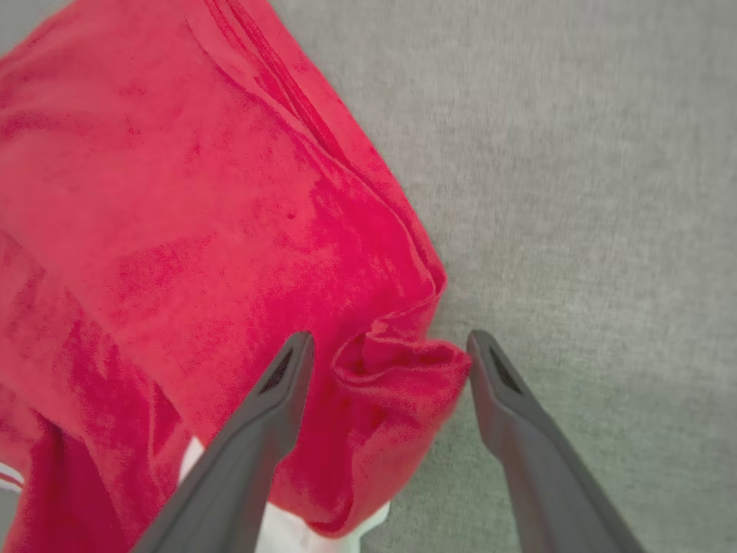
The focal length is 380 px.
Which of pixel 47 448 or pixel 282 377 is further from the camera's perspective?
pixel 47 448

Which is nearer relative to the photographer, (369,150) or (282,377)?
(282,377)

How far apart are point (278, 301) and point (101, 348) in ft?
0.27

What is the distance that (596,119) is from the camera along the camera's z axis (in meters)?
0.14

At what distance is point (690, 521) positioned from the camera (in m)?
0.10

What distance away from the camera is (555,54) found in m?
0.14

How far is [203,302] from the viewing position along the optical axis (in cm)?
14.7

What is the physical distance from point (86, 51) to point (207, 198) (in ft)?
0.41

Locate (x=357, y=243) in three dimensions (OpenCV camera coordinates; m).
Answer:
(-0.004, -0.012, 0.140)

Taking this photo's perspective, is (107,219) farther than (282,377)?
Yes

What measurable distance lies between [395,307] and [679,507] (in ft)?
0.34

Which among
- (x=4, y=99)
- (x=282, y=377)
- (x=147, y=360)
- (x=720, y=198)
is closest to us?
(x=282, y=377)

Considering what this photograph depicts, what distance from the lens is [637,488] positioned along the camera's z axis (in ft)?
0.36

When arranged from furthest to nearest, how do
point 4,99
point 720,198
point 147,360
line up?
point 4,99, point 147,360, point 720,198

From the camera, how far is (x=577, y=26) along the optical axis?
0.15 metres

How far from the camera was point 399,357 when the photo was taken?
0.11 metres

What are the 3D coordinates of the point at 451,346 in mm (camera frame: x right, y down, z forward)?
(25, 21, 110)

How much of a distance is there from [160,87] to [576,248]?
197 millimetres

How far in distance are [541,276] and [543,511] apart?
84 mm

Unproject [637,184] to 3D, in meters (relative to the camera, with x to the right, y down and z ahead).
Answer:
(0.094, -0.032, 0.126)

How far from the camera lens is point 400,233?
13.4 cm

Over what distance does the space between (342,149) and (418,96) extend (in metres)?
0.04

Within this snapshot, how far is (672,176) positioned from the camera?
12.4 centimetres
